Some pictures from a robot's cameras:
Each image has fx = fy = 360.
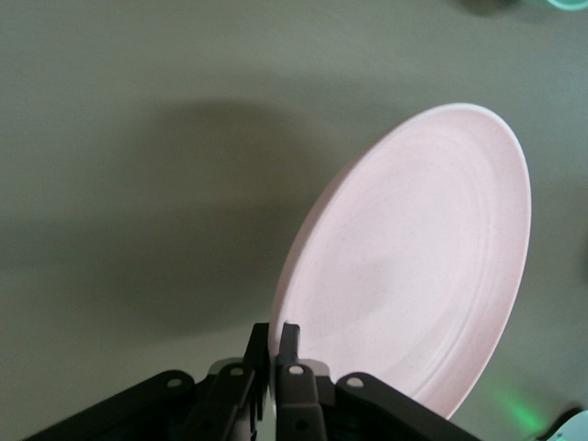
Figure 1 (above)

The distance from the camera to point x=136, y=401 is 103 millimeters.
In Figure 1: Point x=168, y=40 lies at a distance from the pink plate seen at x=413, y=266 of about 209 millimeters.
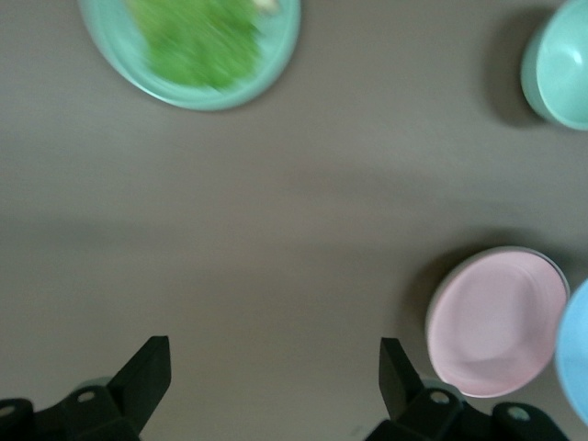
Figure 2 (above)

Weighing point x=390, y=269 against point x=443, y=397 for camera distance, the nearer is point x=443, y=397.
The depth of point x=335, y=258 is 433 millimeters.
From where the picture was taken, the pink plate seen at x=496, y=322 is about 455 millimeters away.
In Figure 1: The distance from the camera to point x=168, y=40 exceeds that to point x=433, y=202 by 41 millimeters.
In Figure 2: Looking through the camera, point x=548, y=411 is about 509 millimeters away.
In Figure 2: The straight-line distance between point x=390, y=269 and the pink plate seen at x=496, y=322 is 158 millimeters.
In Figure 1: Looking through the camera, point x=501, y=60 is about 334 millimeters away.
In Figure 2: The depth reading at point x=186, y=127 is 382 millimeters.
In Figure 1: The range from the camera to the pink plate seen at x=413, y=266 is 199 millimeters.
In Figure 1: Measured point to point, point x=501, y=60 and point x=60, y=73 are 364 millimeters apart.
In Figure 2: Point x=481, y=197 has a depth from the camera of 436 millimeters.
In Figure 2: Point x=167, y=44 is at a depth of 341 millimeters.
